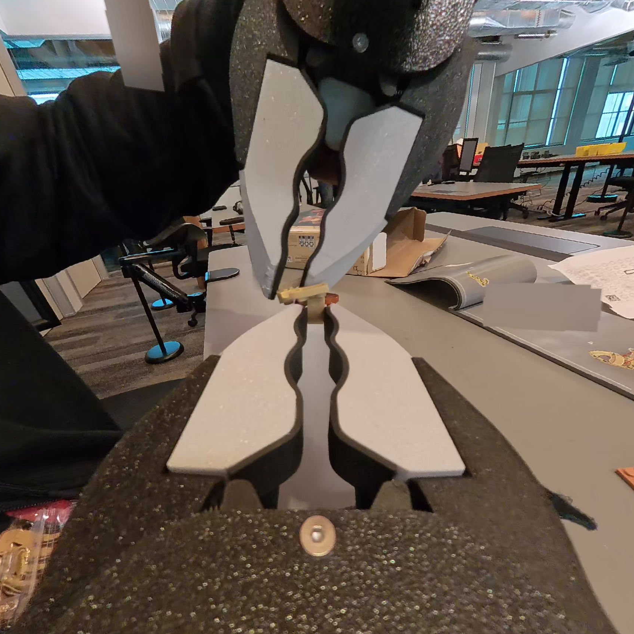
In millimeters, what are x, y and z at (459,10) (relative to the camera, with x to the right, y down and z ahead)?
(52, -111, 114)

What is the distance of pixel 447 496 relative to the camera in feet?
0.190

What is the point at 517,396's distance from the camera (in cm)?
24.0

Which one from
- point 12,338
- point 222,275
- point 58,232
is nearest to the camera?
point 12,338

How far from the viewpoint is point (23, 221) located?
0.259 meters

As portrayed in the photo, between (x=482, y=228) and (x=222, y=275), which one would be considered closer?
(x=222, y=275)

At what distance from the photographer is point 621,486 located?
0.169m

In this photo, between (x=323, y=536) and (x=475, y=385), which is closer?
(x=323, y=536)

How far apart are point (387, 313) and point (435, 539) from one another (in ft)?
1.175

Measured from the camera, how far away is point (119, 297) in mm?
3207

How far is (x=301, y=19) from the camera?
0.114m

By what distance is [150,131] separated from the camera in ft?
0.785

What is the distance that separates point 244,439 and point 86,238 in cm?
31.6

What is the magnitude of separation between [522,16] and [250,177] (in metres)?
7.246

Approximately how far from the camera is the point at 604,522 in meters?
0.153

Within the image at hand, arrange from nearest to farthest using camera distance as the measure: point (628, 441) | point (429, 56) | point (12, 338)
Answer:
1. point (429, 56)
2. point (628, 441)
3. point (12, 338)

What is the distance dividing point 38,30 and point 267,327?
4.965m

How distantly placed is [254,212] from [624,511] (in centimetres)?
24.5

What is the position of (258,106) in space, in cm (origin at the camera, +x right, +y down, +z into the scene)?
(-2.3, -8.3, 12.2)

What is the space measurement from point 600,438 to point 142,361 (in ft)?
7.331

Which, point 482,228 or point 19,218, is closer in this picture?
point 19,218

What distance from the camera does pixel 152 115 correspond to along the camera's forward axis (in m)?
0.234

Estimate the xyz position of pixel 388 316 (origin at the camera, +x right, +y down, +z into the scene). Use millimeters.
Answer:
(93, 1, 389)
